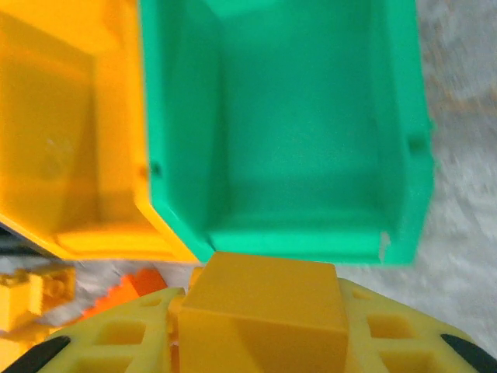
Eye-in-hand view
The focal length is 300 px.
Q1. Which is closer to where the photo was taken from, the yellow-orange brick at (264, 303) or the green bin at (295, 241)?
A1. yellow-orange brick

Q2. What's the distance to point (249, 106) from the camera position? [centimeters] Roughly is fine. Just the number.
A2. 21

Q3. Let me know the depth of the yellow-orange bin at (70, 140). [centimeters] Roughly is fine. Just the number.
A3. 23

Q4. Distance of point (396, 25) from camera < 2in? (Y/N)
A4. N

